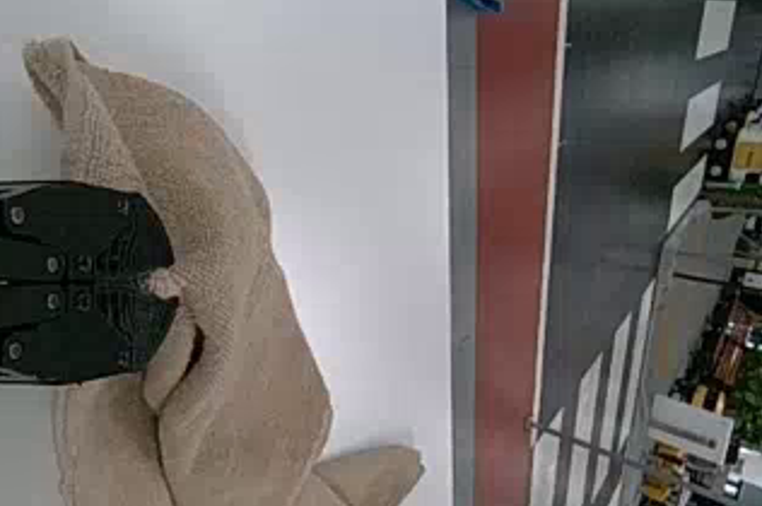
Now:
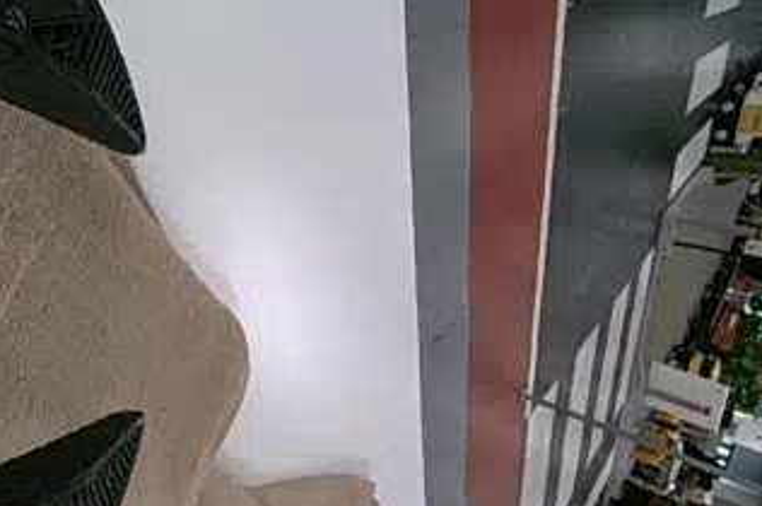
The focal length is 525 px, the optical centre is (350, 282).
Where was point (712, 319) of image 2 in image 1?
[714, 352]
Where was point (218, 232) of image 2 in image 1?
[305, 225]
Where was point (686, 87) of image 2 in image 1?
[679, 125]
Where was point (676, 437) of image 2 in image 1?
[681, 471]
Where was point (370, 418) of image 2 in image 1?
[411, 404]
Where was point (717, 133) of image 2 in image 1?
[712, 169]
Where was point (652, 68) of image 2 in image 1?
[647, 107]
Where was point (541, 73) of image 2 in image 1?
[542, 110]
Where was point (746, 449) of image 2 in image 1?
[754, 486]
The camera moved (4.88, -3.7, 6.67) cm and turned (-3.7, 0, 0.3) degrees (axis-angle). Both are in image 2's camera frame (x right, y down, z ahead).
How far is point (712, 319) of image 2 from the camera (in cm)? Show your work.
Same point in image 1: (714, 352)
Lens distortion: small
Corrected for the turn = (714, 352) rotated by (3.7, 0, -0.3) degrees = (712, 316)
Shift in y = 316 - 319 = -3 px, too small to triangulate
Estimated depth ≈ 952.8 cm
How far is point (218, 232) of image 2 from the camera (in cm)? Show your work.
Same point in image 1: (305, 225)
Lens distortion: small
Corrected for the turn = (305, 225) rotated by (3.7, 0, -0.3) degrees = (304, 191)
Shift in x = 304 - 218 = 86 px
Pixels from centre = 304 - 350 = -46 px
Depth = (focal length · move right - pixels from centre · move ahead) / shift = (525 · 4.88 - (-46) · 6.67) / 86 = (2562 - (-306.82)) / 86 = 2868.82 / 86 = 33.4 cm
